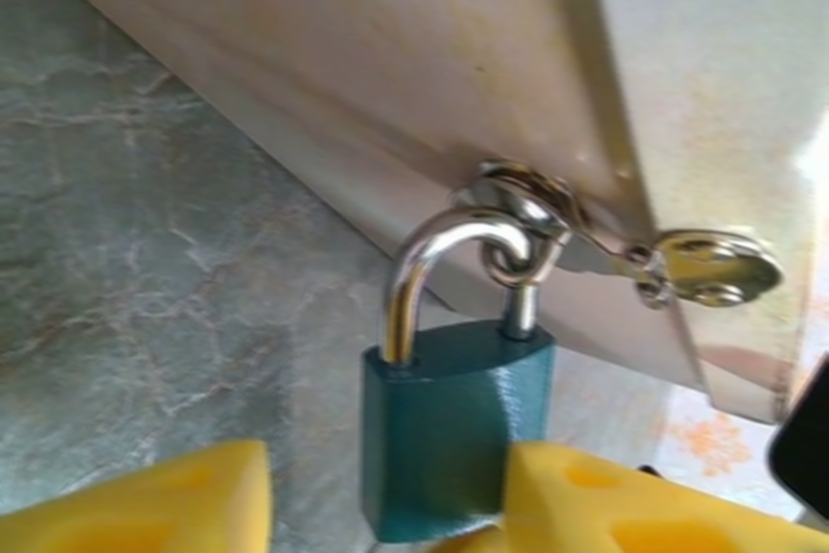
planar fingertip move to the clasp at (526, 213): 0.017 m right; 0.033 m up
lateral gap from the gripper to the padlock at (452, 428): 0.008 m right
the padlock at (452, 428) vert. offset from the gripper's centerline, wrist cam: 0.005 m up
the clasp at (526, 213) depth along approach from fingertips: 0.009 m
